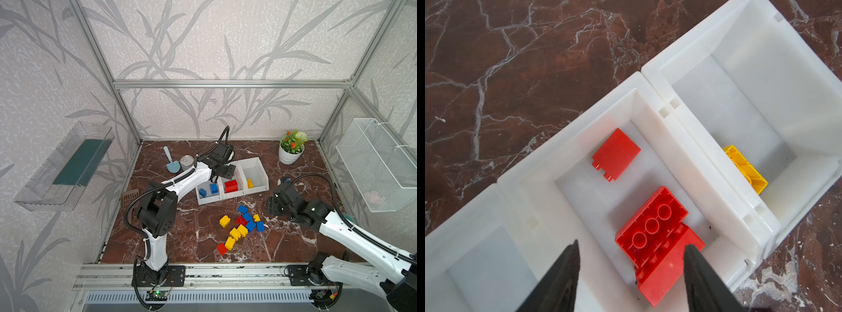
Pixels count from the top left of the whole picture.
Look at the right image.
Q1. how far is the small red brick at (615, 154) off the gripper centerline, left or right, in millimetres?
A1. 13 mm to the left

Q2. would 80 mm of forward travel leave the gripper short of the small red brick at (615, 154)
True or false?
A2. true

